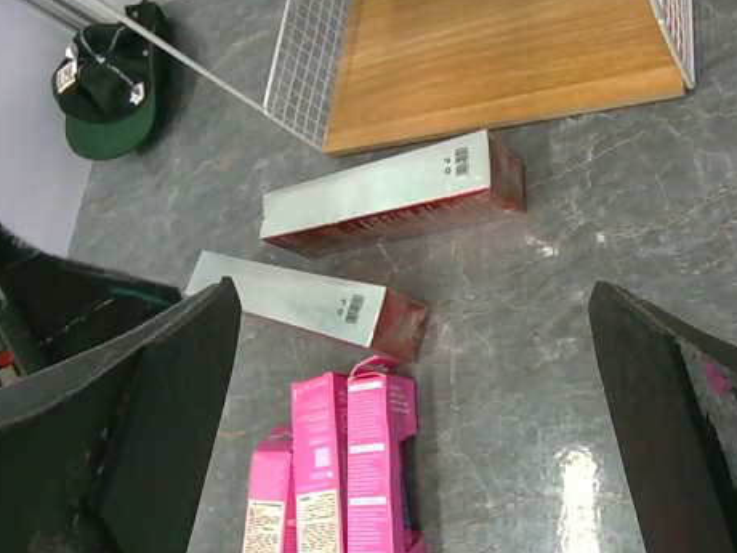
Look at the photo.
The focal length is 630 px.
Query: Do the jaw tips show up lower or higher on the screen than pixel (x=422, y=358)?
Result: higher
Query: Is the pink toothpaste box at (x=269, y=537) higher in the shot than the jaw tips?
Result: no
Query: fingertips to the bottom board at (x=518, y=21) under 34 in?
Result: yes
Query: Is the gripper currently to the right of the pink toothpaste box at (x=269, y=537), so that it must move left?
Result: yes
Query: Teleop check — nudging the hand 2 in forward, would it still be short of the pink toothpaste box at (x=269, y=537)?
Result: no
